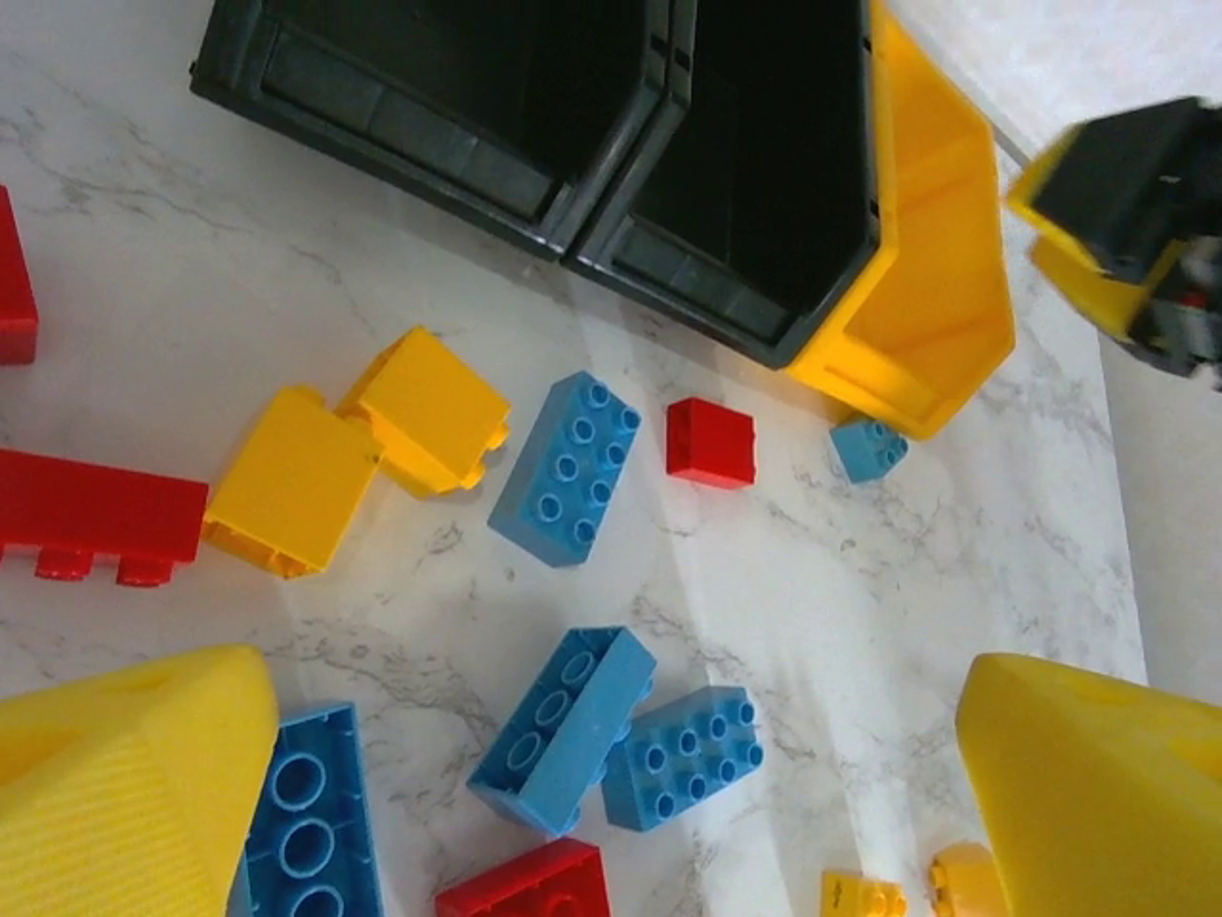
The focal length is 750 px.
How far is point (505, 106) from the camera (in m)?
0.294
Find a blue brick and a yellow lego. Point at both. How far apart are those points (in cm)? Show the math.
Blue brick: pixel (548, 511), depth ≈ 24.9 cm
Yellow lego: pixel (434, 415), depth ≈ 21.7 cm
Gap in the image plane ≈ 4.3 cm
Depth gap = 24.9 − 21.7 = 3.2 cm
Total distance = √(gap in the image plane² + depth gap²) = √(4.3² + 3.2²) = 5.4 cm
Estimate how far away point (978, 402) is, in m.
0.518
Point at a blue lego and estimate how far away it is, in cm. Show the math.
Pixel: (694, 746)
Opposite edges: (654, 711), (700, 801)
Apparent size = √((700 − 654)² + (801 − 711)²) = 101 px
Actual size ≈ 3.4 cm
Distance = focal length × actual size ÷ apparent size = 750 × 3.4 ÷ 101 = 25.2 cm
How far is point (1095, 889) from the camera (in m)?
0.069
